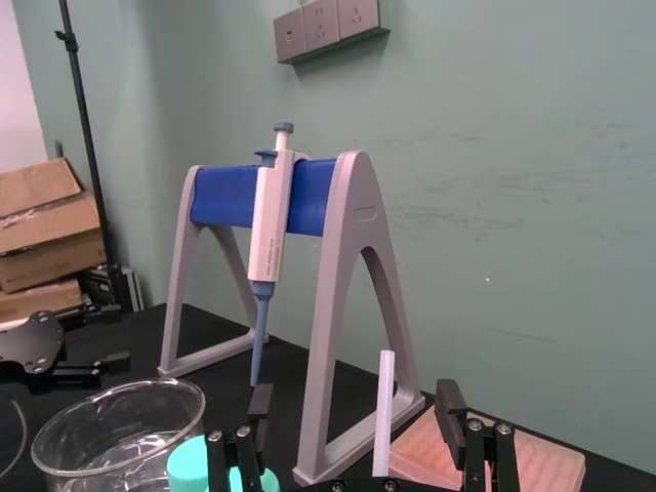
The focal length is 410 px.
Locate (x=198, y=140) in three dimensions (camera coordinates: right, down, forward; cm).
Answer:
(-38.9, -32.5, 117.0)

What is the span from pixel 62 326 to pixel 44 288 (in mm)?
1439

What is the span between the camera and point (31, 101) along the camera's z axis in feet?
7.022

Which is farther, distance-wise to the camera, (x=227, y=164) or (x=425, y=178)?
(x=227, y=164)

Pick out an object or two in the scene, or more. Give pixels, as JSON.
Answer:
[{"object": "stirring rod", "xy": [384, 411]}]

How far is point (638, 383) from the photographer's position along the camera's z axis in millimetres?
554

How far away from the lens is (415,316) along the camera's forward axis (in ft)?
2.558

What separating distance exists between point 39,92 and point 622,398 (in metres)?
2.648

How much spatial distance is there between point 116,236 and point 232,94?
1.052 meters

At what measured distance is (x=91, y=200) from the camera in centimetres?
162.4

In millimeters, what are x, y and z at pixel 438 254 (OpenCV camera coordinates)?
(189, 4, 722)

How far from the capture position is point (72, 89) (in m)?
1.751

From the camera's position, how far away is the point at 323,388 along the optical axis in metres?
0.323

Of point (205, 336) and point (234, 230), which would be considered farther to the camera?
point (234, 230)

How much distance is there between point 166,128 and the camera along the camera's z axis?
1.281m

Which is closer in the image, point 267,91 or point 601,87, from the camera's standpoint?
point 601,87

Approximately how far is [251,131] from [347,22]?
386mm

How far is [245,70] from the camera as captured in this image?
969mm
